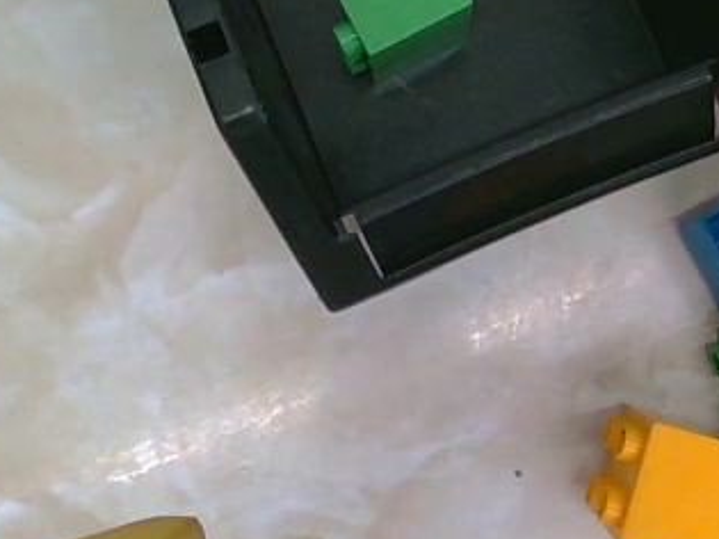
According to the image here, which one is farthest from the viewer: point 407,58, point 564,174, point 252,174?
point 407,58

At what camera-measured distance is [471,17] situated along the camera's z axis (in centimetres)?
24.6

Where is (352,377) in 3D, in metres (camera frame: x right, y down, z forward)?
(-0.001, 0.029, 0.249)

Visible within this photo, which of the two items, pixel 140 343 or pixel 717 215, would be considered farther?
pixel 140 343

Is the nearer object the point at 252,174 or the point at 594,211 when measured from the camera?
the point at 252,174

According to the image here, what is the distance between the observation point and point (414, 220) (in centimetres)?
20.7

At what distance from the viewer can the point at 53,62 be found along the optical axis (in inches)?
10.08

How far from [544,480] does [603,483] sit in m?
0.020

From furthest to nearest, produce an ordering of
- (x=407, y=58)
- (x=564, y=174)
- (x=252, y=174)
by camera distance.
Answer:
(x=407, y=58) > (x=564, y=174) > (x=252, y=174)

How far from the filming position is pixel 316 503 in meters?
0.249

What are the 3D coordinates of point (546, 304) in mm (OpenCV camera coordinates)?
(52, 10, 245)

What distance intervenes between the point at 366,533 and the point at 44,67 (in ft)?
0.509

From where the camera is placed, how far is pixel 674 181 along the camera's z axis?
243 millimetres

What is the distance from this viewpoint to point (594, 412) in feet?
0.799

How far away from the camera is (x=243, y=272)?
25.1 centimetres

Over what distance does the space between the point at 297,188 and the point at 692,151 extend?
0.318 ft

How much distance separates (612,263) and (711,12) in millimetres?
74

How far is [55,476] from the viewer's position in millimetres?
254

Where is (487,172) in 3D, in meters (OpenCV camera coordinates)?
(0.029, -0.022, 0.202)

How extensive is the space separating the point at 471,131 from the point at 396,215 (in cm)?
5.3

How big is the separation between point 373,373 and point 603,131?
9.2cm

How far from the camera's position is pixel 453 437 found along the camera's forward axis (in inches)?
9.69

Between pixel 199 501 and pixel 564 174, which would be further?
pixel 199 501
